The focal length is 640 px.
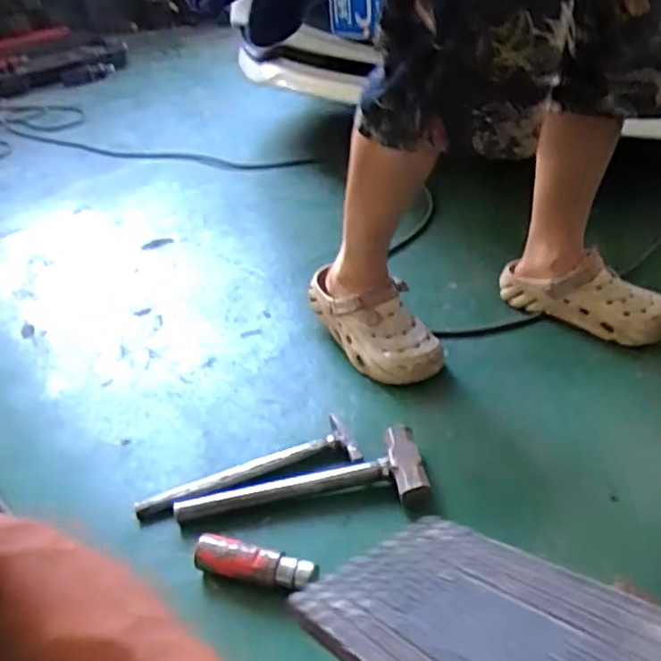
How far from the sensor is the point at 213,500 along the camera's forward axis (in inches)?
32.30

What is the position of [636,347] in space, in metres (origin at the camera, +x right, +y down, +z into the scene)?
(0.487, 0.026, 1.011)

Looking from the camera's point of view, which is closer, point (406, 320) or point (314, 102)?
point (406, 320)

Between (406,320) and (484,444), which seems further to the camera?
(406,320)

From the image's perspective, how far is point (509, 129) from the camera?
733mm

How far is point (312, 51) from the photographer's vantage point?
1670 millimetres

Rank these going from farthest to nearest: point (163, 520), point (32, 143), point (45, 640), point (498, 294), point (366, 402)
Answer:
point (32, 143), point (498, 294), point (366, 402), point (163, 520), point (45, 640)

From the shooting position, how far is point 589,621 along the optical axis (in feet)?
0.743

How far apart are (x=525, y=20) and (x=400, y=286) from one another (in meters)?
0.452

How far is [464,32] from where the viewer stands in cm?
68.2

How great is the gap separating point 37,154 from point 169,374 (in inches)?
69.06

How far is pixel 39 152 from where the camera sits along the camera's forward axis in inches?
95.52

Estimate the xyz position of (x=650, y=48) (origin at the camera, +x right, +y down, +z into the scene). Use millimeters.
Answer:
(401, -353, 796)

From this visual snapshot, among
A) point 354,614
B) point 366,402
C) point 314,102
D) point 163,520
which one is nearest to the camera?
point 354,614

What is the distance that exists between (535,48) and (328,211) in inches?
33.51

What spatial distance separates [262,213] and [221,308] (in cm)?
45.1

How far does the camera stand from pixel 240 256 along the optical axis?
4.672 feet

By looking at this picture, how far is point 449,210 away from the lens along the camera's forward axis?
139.1 centimetres

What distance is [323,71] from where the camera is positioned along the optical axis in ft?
5.553

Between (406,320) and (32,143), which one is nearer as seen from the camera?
(406,320)

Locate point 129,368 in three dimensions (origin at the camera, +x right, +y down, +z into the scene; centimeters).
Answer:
(-35.2, 6.7, 111.4)

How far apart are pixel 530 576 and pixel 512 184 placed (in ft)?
3.936

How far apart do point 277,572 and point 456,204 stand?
0.931m
